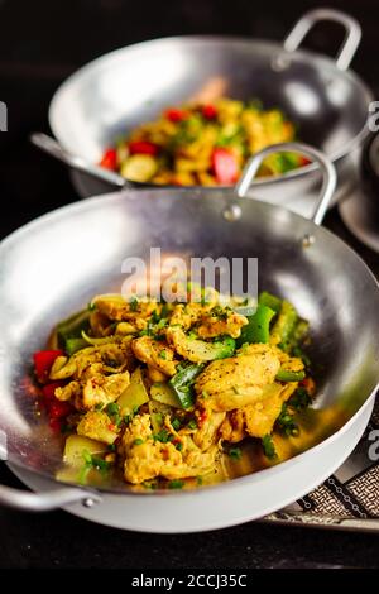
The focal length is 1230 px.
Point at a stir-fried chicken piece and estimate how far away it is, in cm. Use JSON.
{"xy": [159, 455], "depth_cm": 59.5}
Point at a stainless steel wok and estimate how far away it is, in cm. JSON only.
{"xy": [219, 75], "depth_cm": 96.0}
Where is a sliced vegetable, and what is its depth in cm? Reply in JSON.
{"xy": [210, 349], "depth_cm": 63.4}
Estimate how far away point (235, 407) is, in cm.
61.5
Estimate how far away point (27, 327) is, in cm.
70.7
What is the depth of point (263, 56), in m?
0.943
